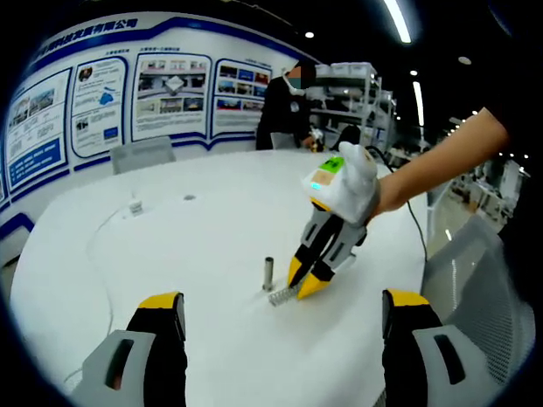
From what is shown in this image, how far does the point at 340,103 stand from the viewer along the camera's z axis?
2.150 m

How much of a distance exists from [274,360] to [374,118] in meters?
3.028

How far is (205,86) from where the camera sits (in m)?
1.872

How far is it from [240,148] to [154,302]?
107.26 inches

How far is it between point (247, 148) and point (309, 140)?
137.5cm

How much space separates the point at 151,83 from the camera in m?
1.404

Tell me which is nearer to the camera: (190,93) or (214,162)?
(214,162)

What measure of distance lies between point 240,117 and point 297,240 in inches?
97.76

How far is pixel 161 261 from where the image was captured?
27.6cm

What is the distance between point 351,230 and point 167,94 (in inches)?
90.23

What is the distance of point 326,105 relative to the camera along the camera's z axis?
88.31 inches

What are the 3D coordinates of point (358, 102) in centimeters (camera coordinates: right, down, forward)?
(110.4, -132.2, 195.4)

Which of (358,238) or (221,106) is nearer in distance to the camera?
(358,238)

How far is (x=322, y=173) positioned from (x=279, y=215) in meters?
0.284

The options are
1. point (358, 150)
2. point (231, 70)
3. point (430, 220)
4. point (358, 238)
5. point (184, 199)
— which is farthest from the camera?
point (231, 70)

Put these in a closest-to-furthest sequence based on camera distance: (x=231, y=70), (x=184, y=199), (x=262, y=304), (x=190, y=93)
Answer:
(x=262, y=304) < (x=184, y=199) < (x=190, y=93) < (x=231, y=70)

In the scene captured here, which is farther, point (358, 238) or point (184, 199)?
point (184, 199)

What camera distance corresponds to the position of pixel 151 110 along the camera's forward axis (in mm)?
1556

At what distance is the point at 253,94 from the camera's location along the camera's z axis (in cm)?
238.9

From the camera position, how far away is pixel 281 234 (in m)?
0.388

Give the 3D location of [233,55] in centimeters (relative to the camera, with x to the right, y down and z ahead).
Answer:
(-53.9, -201.8, 188.8)

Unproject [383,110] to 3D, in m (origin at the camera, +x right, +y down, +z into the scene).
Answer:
(2.074, -1.772, 2.691)

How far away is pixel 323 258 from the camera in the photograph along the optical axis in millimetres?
222
